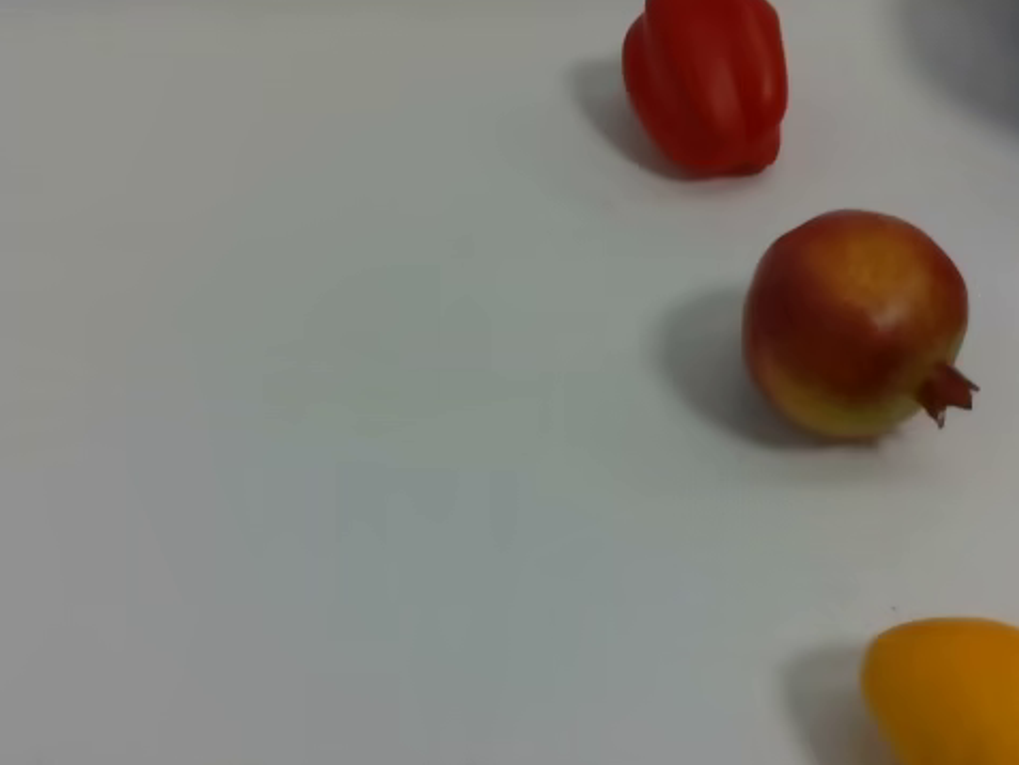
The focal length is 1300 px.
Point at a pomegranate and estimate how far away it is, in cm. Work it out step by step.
Pixel: (857, 306)
Edge pixels: (845, 210), (866, 440)
Span in the image = √((866 − 845)² + (440 − 210)²) = 231 px
Actual span ≈ 7.7 cm
Depth = focal length × actual span / span in the image = 1300 × 7.7 / 231 = 43.3 cm
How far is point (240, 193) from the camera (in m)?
0.56
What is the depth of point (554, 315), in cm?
50.5
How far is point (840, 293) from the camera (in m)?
0.41
